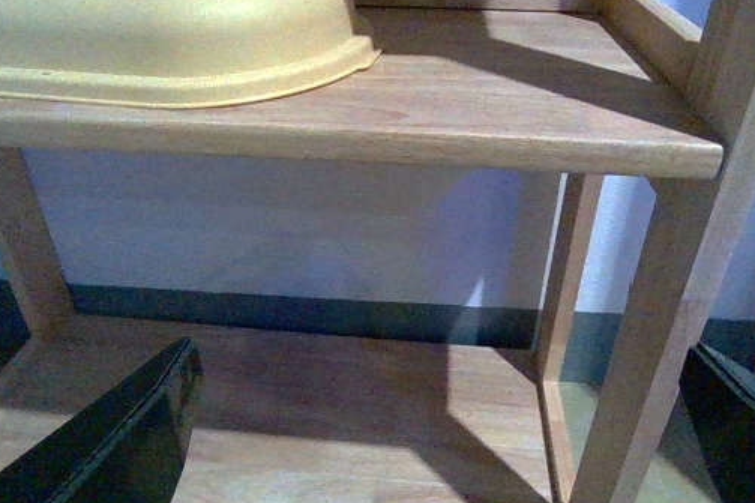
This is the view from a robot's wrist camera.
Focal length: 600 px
1. Could you work out how far sideways the hand needs to shift to line up with the cream plastic tray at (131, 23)? Roughly is fine.
Left by 0.13 m.
2. I'm aiming for the light wooden shelf board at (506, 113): left or right from here?
Right.
3. Per the end effector's camera, does it need to go up or down to point at the cream plastic tray?
Up.
4. After a 0.37 m push forward along its pointing axis, is the end effector still shy of the cream plastic tray? True or false?
False.
